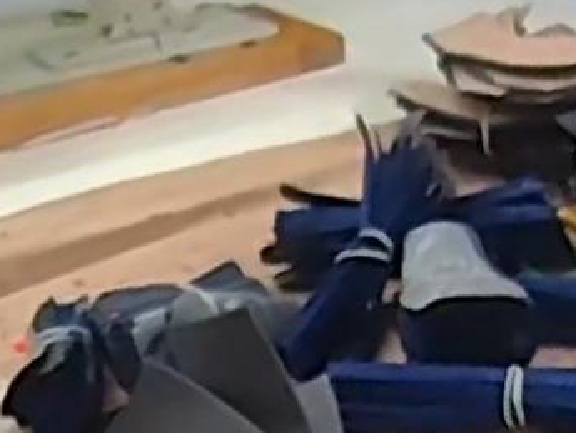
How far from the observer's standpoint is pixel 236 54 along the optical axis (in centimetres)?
116.4

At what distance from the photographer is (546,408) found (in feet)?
2.28

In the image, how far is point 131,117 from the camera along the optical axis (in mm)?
1119

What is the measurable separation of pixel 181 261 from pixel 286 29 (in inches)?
13.83

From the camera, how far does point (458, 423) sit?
70.5 cm

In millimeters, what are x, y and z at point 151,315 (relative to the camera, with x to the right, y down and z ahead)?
(-76, 55, 718)

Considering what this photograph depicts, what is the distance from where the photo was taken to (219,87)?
3.759 feet

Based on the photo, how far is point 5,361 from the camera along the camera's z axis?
0.82 m

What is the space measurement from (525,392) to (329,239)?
0.19 m

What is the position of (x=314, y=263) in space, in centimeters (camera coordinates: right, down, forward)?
(1.8, 3.1, 83.8)

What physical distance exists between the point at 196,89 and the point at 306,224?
1.111 ft

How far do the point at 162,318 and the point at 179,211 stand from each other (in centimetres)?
22.8

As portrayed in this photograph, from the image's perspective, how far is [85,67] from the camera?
1156 millimetres

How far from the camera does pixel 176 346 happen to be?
2.292ft

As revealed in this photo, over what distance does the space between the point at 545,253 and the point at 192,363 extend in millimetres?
277

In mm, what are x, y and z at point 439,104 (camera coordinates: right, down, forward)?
(117, -86, 973)

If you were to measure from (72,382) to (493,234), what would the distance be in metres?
0.29

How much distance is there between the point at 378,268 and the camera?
0.81 meters
